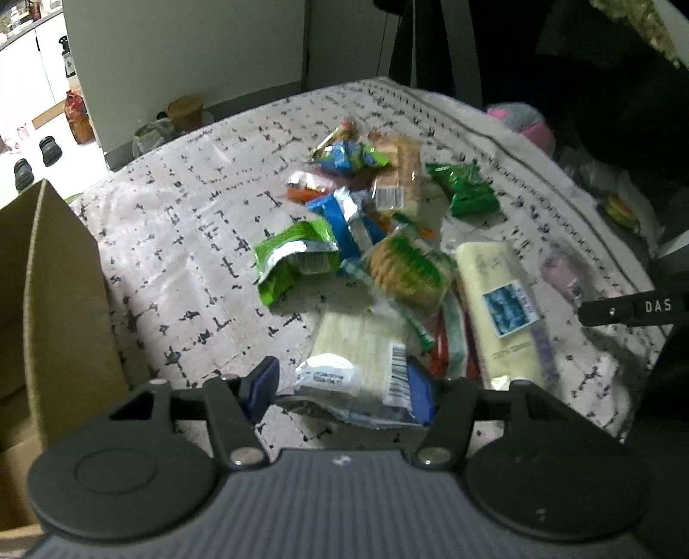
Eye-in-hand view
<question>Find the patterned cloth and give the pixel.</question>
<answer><181, 241></answer>
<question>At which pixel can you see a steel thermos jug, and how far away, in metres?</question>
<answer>The camera can't see the steel thermos jug from here.</answer>
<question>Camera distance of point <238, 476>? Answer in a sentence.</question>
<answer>The camera depth at point <238, 476> is 0.052 meters.</answer>
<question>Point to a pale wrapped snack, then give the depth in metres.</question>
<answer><358, 357>, 0.143 meters</answer>
